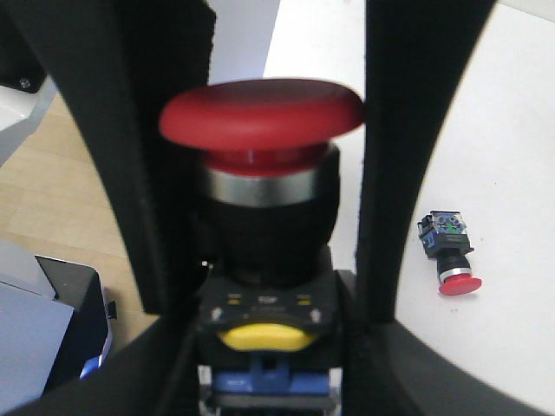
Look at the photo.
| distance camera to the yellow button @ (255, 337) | 8 centimeters. |
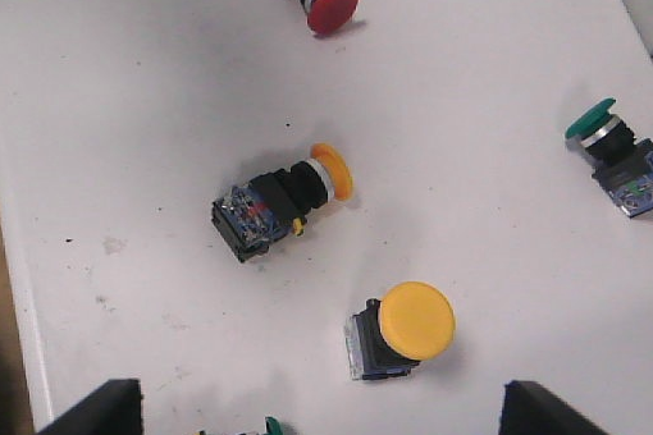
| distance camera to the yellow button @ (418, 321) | 30 centimeters. |
